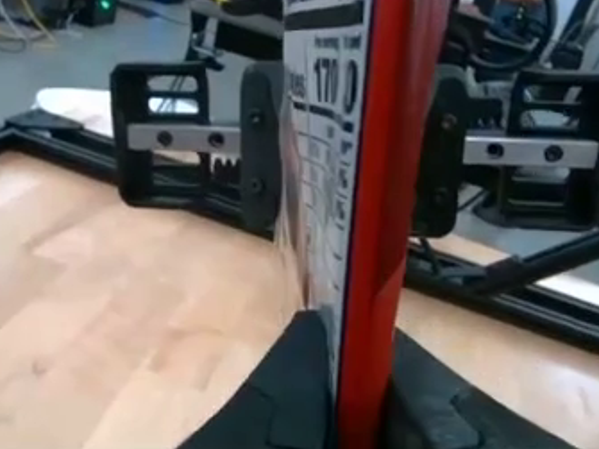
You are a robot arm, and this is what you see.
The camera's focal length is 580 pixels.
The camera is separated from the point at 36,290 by 42 cm.
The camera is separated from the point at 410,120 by 7 cm.
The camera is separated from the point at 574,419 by 46 cm.
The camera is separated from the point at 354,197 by 7 cm.
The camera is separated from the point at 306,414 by 7 cm.
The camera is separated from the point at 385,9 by 6 cm.
